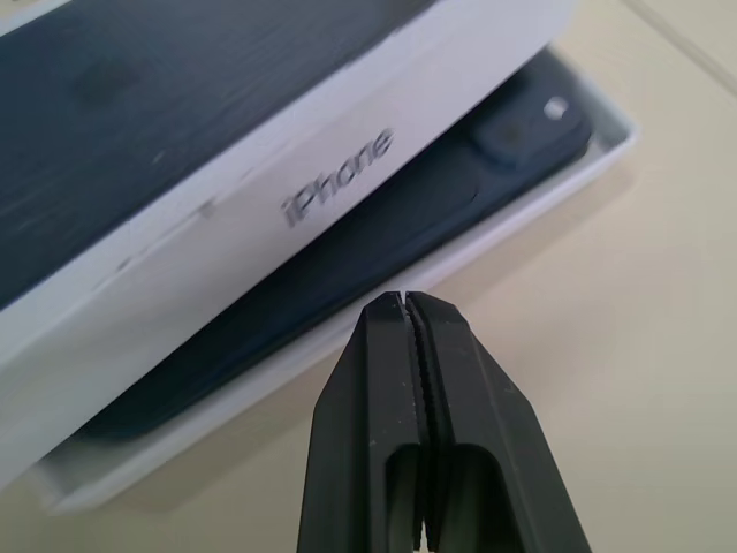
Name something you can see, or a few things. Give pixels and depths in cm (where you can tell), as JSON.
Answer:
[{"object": "white box", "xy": [516, 213], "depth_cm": 13.9}, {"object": "navy phone", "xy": [380, 220]}]

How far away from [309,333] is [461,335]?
0.191 feet

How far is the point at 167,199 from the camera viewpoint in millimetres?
74

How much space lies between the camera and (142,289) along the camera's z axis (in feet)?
0.25

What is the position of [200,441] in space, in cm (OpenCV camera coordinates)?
(-4.3, 4.4, 12.0)

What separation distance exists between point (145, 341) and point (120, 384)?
0.01 meters

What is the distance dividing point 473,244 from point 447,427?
8.5cm

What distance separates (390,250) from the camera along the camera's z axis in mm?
125

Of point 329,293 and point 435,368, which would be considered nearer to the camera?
point 435,368

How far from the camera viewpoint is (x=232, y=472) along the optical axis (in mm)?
119

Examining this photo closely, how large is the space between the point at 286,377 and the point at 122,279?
60 mm

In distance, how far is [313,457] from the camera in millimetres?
63

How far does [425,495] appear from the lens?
0.203ft

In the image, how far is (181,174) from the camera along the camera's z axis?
3.10 inches

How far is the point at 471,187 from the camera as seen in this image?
0.13m

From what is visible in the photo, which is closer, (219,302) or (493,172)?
(219,302)

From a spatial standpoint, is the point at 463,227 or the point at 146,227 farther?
the point at 463,227

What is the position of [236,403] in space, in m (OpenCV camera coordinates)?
(-0.034, 0.034, 0.122)
